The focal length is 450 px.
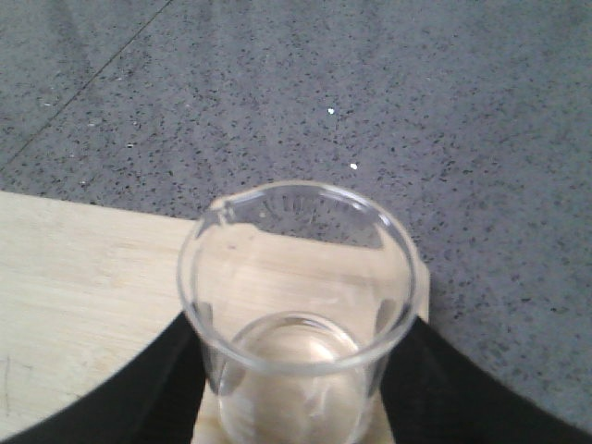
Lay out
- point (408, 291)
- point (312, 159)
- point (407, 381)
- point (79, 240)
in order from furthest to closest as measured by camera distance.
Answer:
point (312, 159) > point (79, 240) > point (408, 291) > point (407, 381)

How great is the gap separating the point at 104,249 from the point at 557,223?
0.189 metres

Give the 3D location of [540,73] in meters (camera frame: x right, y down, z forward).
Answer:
(0.150, -0.086, 0.284)

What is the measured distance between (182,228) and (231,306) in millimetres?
48

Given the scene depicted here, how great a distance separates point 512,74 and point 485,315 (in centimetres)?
18.0

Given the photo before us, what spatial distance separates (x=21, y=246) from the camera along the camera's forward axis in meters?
0.175

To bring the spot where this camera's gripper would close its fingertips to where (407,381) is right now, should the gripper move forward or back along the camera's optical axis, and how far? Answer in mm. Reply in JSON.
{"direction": "back", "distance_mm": 23}

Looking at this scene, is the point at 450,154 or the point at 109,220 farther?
the point at 450,154

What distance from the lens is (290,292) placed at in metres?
0.148

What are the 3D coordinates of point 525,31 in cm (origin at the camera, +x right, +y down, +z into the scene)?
(15.9, -12.7, 32.2)

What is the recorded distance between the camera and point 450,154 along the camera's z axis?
233 millimetres

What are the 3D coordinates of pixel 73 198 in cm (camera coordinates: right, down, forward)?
(-10.7, -0.7, 21.7)

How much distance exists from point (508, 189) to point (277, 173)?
110 millimetres

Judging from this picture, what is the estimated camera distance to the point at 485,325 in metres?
0.167

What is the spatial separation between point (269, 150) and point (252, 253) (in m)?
0.093

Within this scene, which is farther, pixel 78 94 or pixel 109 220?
pixel 78 94

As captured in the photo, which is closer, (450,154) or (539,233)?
(539,233)

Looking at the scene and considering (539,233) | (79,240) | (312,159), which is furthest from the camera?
(312,159)

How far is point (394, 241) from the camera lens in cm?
16.6

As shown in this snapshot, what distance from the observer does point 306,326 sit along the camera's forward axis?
14.0 centimetres

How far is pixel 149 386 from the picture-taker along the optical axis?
7.7 cm

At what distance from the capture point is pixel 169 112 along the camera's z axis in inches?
10.38

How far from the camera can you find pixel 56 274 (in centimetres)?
16.6

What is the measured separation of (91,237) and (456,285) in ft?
0.472

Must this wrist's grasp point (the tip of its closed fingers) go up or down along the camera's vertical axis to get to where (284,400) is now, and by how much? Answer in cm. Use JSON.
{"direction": "down", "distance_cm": 2.1}

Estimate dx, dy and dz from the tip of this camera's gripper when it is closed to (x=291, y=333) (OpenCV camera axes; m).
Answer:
(-0.003, 0.005, 0.021)

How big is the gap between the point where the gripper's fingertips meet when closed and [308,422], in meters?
0.027
